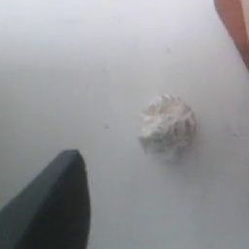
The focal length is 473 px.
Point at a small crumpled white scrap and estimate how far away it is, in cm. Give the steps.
Pixel: (167, 125)
Edge pixels: (157, 157), (177, 97)
Size in pixels = √((177 - 157)² + (157 - 97)²) = 63 px
Physical size ≈ 2.0 cm
Depth = focal length × physical size / size in pixels = 473 × 2.0 / 63 = 15.0 cm
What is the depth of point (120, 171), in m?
0.146
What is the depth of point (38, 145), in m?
0.152
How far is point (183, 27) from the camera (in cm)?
16.0
